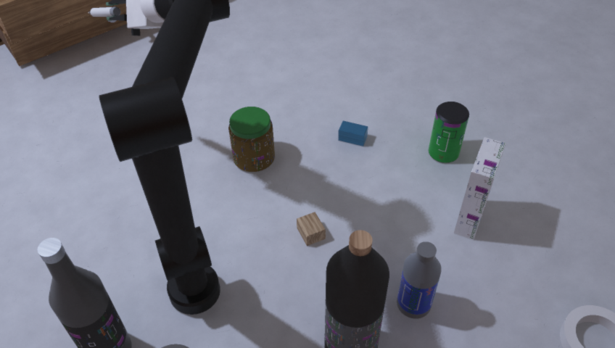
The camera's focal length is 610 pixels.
z offset the block at pixel 352,133 from the box at pixel 479,187 (centimetres): 25.2
farther from viewpoint the spot at 134,99 vs the can at pixel 448,131: can at pixel 448,131
measured depth of the spot at 344,117 (centimetres): 138.6
the spot at 170,269 depth (centimetres): 95.9
range to the spot at 599,215 (centimetres): 119.3
far object the spot at 476,109 vs the spot at 27,308: spot at 476,109
depth to the spot at 457,125 (centimetres): 120.1
